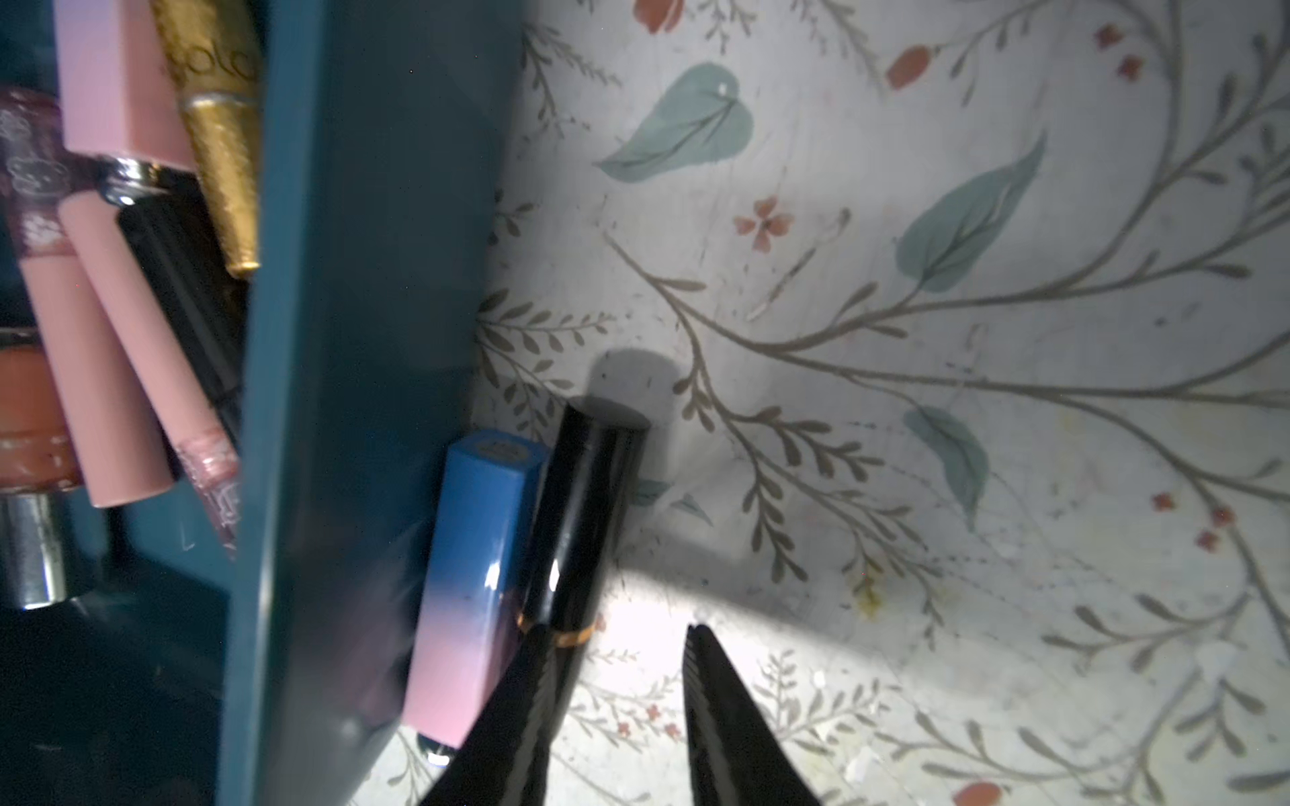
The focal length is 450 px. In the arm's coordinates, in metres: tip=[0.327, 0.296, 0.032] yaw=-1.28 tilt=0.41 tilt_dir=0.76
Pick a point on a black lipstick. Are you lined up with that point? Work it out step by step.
Black lipstick: at (586, 502)
Where the gripper would land: (644, 596)
Error right in the image ≈ -0.010 m
Error up in the image ≈ 0.029 m
Image right, in the arm's axes = (cos(yaw), sin(yaw)) = (cos(-1.28), sin(-1.28)) = (0.287, -0.958)
Image up, in the arm's axes = (-sin(yaw), cos(yaw)) = (0.958, 0.287)
Move = error right × image right + error up × image up = -0.010 × (0.287, -0.958) + 0.029 × (0.958, 0.287) = (0.025, 0.018) m
Goal = tip + move = (0.327, 0.296) + (0.025, 0.018) = (0.352, 0.314) m
Length of the move = √(0.025² + 0.018²) = 0.031 m
Lined up (within 0.02 m)? 0.031 ≥ 0.02, so no
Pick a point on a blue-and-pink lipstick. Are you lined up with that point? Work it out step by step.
Blue-and-pink lipstick: at (482, 558)
Where the gripper would land: (644, 596)
Error right in the image ≈ -0.034 m
Error up in the image ≈ 0.016 m
Image right, in the arm's axes = (cos(yaw), sin(yaw)) = (cos(-1.28), sin(-1.28)) = (0.287, -0.958)
Image up, in the arm's axes = (-sin(yaw), cos(yaw)) = (0.958, 0.287)
Move = error right × image right + error up × image up = -0.034 × (0.287, -0.958) + 0.016 × (0.958, 0.287) = (0.006, 0.037) m
Goal = tip + move = (0.327, 0.296) + (0.006, 0.037) = (0.333, 0.333) m
Length of the move = √(0.006² + 0.037²) = 0.037 m
Lined up (within 0.02 m)? 0.037 ≥ 0.02, so no
